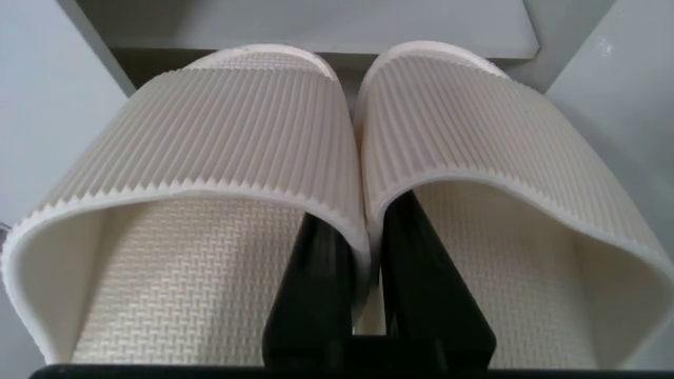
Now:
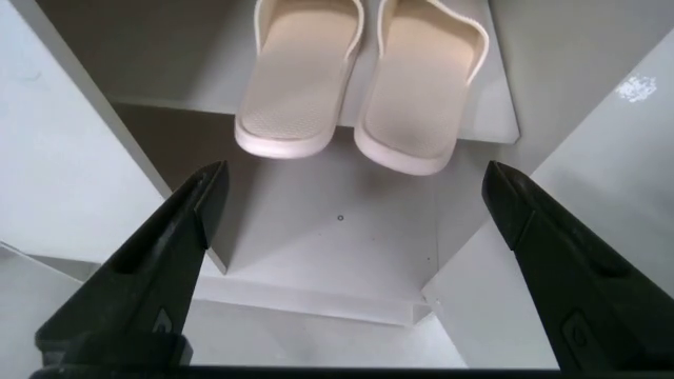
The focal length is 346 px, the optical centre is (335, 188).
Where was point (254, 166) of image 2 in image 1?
hidden
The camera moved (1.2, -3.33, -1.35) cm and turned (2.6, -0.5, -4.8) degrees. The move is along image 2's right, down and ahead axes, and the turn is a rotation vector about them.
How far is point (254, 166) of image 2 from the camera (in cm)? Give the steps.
Match in image 1: hidden, so can't triangulate
Depth ≈ 53.3 cm
